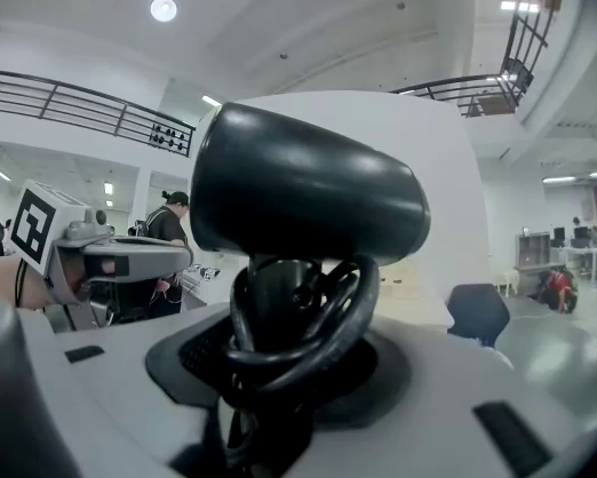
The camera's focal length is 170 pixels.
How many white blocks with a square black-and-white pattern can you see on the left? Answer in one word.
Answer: One
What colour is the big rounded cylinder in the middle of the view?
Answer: The big rounded cylinder is black.
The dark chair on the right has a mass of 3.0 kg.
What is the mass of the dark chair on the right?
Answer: The dark chair has a mass of 3.0 kg.
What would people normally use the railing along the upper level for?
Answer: To stop people falling off
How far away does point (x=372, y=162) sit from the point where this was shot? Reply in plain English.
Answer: Approximately 8.8 cm.
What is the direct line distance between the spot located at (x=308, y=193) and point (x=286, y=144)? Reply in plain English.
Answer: My estimate is 2.5 cm.
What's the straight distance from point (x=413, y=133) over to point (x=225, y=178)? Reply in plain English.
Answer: About 144.0 cm, straight-line.
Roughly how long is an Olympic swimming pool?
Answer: 50 metres
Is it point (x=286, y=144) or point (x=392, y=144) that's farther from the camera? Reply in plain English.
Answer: My answer is point (x=392, y=144).
